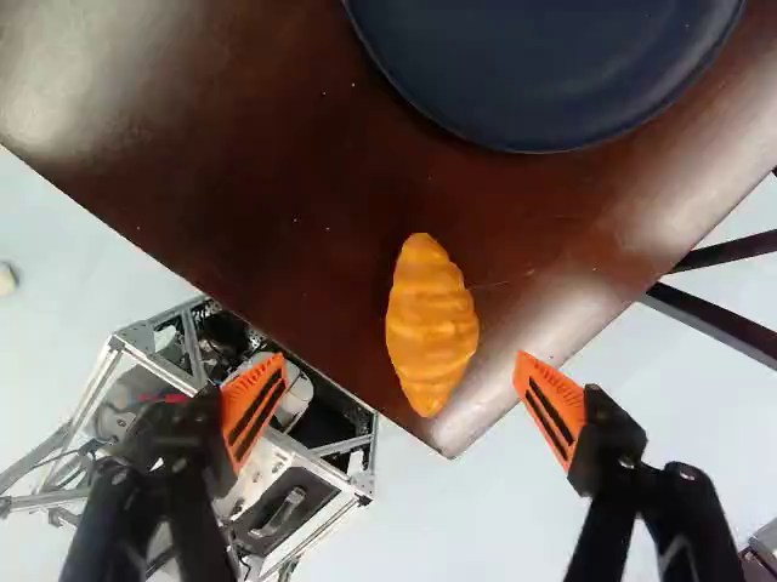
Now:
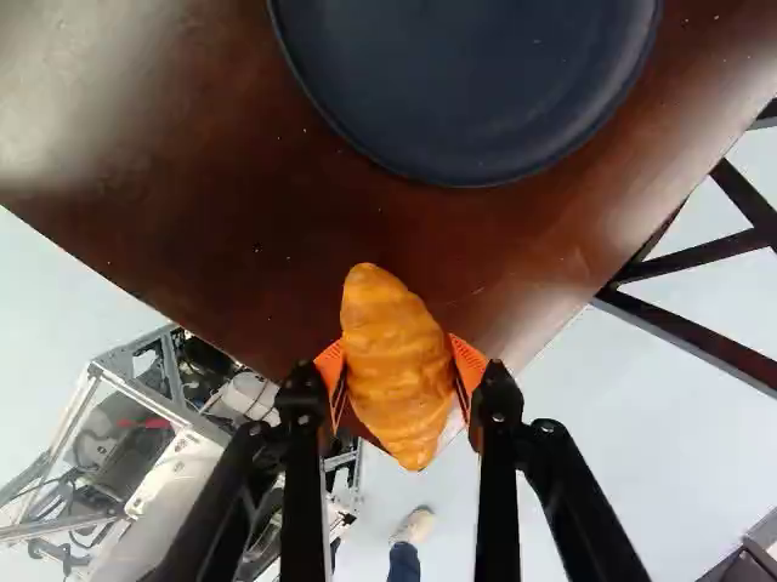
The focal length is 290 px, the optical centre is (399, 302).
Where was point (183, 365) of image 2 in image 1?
[203, 342]
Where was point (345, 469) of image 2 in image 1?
[359, 452]
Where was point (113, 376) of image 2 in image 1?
[134, 350]
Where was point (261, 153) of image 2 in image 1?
[304, 109]
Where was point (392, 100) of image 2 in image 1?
[454, 50]
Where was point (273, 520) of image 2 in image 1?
[289, 498]
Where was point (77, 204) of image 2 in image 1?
[104, 161]
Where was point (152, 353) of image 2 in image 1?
[172, 329]
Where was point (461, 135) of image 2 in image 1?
[529, 93]
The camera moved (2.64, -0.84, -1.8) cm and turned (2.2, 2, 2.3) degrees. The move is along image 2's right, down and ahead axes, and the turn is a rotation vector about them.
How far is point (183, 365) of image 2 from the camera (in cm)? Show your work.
Same point in image 1: (203, 342)
Lens distortion: small
Without the rotation = (203, 342) rotated by (-2.2, -2, -2.3) degrees = (189, 363)
Disparity in x = 189 - 183 = 6 px, too small to triangulate
Estimated depth ≈ 68.0 cm
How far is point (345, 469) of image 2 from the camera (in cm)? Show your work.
Same point in image 1: (359, 452)
Lens distortion: small
Without the rotation = (359, 452) rotated by (-2.2, -2, -2.3) degrees = (354, 469)
Disparity in x = 354 - 345 = 9 px, too small to triangulate
Estimated depth ≈ 69.6 cm
